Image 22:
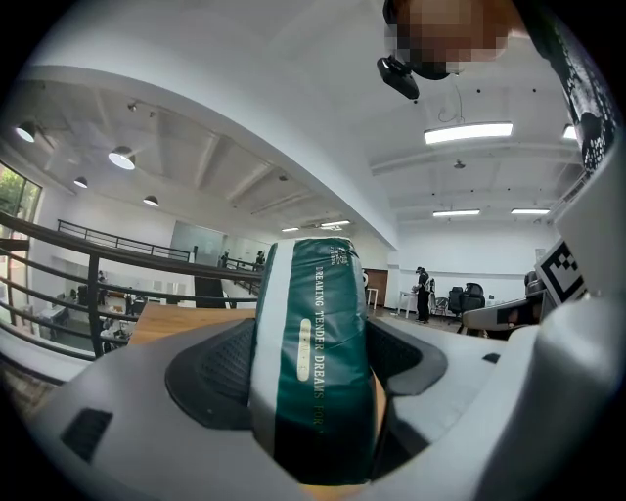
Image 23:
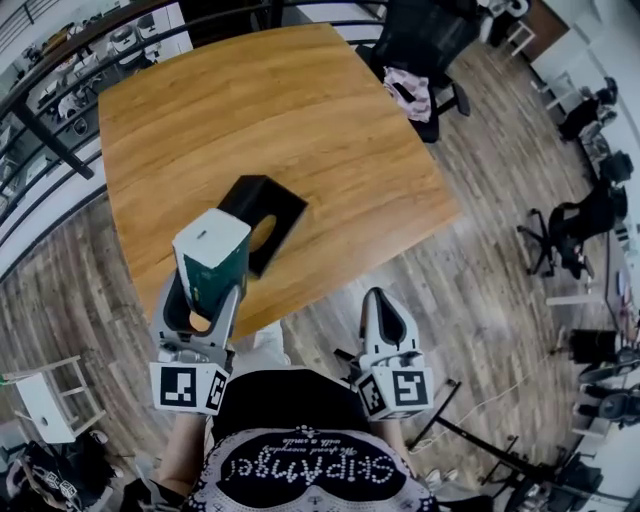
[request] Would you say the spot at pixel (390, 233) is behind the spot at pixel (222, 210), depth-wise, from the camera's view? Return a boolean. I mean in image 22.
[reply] False
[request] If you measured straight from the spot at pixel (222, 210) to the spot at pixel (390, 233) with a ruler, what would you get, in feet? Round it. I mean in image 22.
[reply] 20 ft
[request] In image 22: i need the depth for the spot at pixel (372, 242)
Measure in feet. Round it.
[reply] 18 ft
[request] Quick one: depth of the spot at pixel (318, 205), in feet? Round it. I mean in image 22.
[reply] 17 ft
